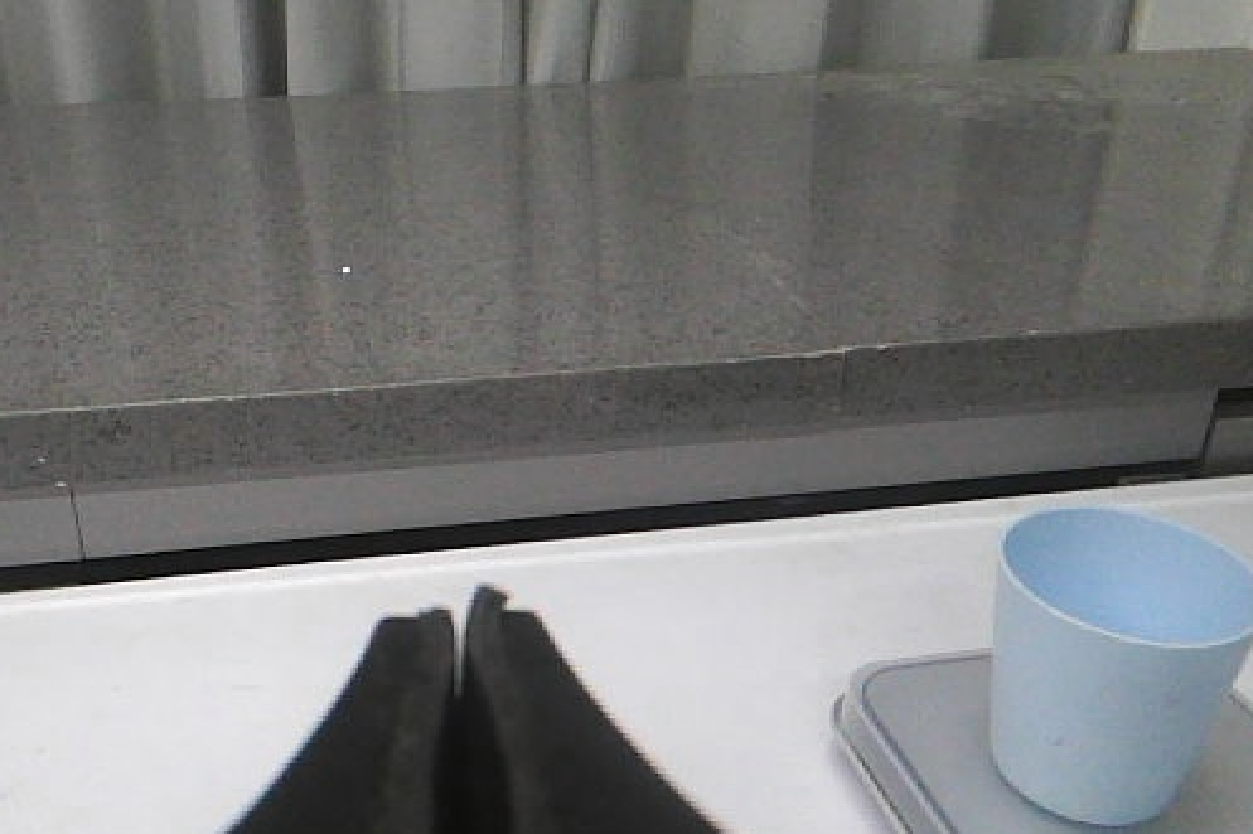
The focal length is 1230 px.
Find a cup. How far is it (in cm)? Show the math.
Location: (1113, 608)
Edges: (1108, 825), (1136, 514)
Size in pixels = √((1136 - 1108)² + (825 - 514)²) = 312 px
Physical size ≈ 9.9 cm
Depth = focal length · physical size / size in pixels = 1230 · 9.9 / 312 = 39.0 cm
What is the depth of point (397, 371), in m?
0.575
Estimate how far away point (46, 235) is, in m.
0.756
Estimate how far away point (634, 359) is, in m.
0.586
